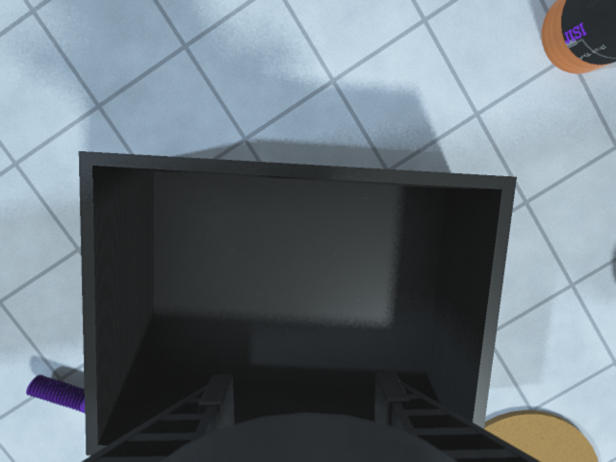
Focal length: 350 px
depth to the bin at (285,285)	206 mm
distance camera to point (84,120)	196 mm
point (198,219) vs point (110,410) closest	point (110,410)
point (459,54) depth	193 mm
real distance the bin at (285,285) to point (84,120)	146 mm
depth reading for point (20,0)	188 mm
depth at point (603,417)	221 mm
